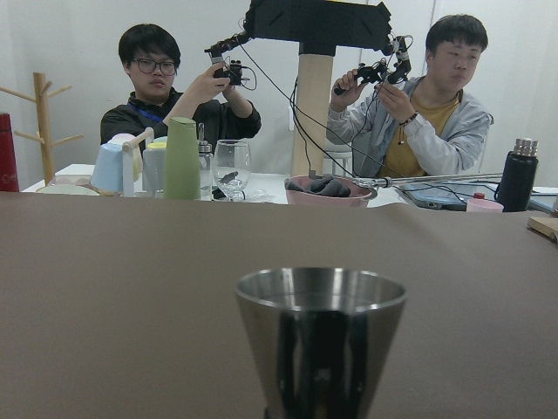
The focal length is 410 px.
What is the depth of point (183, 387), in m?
0.291
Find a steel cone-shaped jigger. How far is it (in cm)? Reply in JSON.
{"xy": [320, 325], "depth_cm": 15.9}
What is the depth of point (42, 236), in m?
0.516
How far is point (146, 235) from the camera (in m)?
0.547
